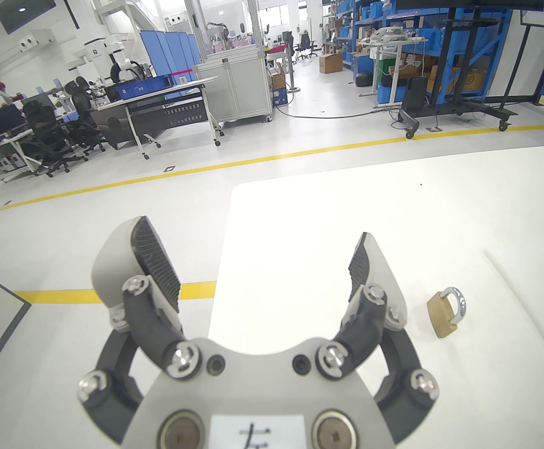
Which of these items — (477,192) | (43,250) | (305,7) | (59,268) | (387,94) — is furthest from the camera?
(305,7)

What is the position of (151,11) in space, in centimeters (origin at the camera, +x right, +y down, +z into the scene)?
(-325.2, -616.0, 529.9)

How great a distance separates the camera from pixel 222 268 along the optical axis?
35.1cm

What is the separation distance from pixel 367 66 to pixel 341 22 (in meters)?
2.339

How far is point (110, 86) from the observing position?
103.24 inches

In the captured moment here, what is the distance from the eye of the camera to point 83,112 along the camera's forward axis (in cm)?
323.8

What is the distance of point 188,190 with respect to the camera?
1.977m

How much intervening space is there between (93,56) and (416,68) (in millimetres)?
4452

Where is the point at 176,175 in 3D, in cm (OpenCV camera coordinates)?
(-98.0, -55.0, 224.8)

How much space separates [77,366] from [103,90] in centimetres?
392.8

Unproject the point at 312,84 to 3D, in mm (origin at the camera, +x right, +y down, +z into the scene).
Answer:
(997, -2898, 4103)

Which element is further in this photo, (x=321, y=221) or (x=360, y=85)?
(x=360, y=85)

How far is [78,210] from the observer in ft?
7.039

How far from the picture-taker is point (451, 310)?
0.219 metres

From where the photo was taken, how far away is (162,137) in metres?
3.310

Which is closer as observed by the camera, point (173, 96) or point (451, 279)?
point (451, 279)

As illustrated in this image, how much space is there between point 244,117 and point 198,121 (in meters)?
0.660

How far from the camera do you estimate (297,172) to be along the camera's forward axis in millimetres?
1841

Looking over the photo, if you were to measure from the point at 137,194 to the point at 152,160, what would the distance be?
78.4 centimetres

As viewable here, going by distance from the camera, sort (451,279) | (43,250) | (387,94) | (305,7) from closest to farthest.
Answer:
(451,279), (43,250), (387,94), (305,7)

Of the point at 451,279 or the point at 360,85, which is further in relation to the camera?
the point at 360,85

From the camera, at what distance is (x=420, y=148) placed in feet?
5.742

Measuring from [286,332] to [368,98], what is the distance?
12.176ft
